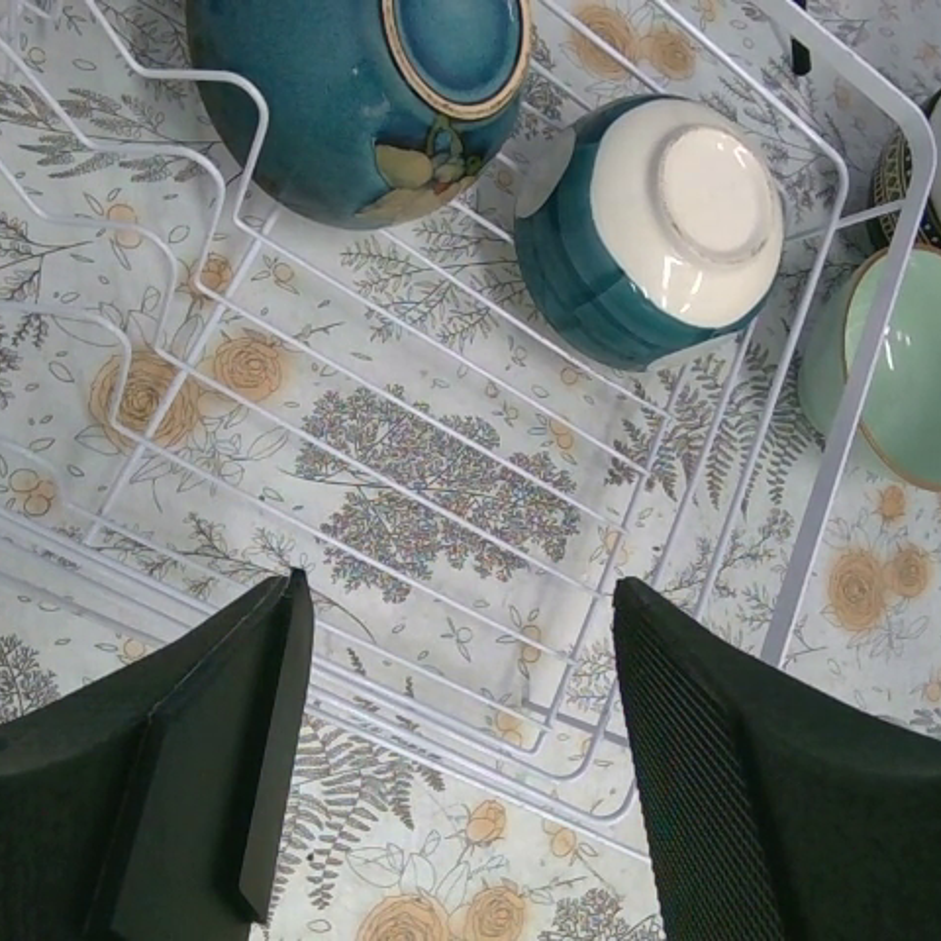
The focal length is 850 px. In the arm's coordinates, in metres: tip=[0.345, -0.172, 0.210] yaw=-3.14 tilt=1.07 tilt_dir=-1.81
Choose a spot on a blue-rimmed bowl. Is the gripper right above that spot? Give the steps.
Blue-rimmed bowl: at (645, 197)
Spot straight below the gripper: (259, 592)
Error right in the image ≈ 0.119 m
Error up in the image ≈ 0.146 m
Image right, in the arm's axes = (cos(yaw), sin(yaw)) = (cos(-3.14), sin(-3.14)) = (-1.000, -0.002)
Image up, in the arm's axes = (-sin(yaw), cos(yaw)) = (0.002, -1.000)
Move = error right × image right + error up × image up = 0.119 × (-1.000, -0.002) + 0.146 × (0.002, -1.000) = (-0.119, -0.146) m
New position = tip + move = (0.345, -0.172) + (-0.119, -0.146) = (0.226, -0.318) m
Length of the move = √((-0.119)² + (-0.146)²) = 0.188 m
Lined up (within 0.02 m)? 0.188 ≥ 0.02, so no
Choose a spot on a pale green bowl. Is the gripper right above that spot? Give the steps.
Pale green bowl: at (940, 406)
Spot straight below the gripper: (259, 592)
Error right in the image ≈ 0.335 m
Error up in the image ≈ 0.096 m
Image right, in the arm's axes = (cos(yaw), sin(yaw)) = (cos(-3.14), sin(-3.14)) = (-1.000, -0.002)
Image up, in the arm's axes = (-sin(yaw), cos(yaw)) = (0.002, -1.000)
Move = error right × image right + error up × image up = 0.335 × (-1.000, -0.002) + 0.096 × (0.002, -1.000) = (-0.335, -0.097) m
New position = tip + move = (0.345, -0.172) + (-0.335, -0.097) = (0.010, -0.269) m
Length of the move = √((-0.335)² + (-0.097)²) = 0.349 m
Lined up (within 0.02 m)? 0.349 ≥ 0.02, so no
